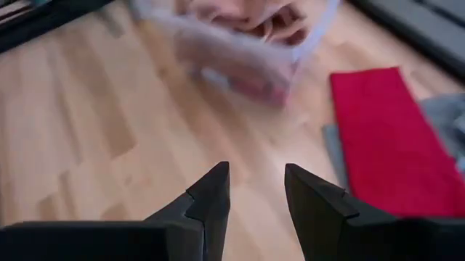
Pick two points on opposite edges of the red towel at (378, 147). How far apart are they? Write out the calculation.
True span ≈ 13.2 cm
Edge pixels: (343, 154), (438, 137)
Span in pixels = √((438 - 343)² + (154 - 137)²) = 97 px
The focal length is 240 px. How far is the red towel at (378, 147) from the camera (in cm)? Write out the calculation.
Depth = focal length × true span / span in pixels = 240 × 13.2 / 97 = 32.7 cm
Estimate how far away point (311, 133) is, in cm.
36.0
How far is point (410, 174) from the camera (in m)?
0.304
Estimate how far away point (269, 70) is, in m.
0.305
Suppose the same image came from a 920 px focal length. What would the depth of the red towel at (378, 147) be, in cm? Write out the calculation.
Depth = focal length × true span / span in pixels = 920 × 13.2 / 97 = 125.2 cm
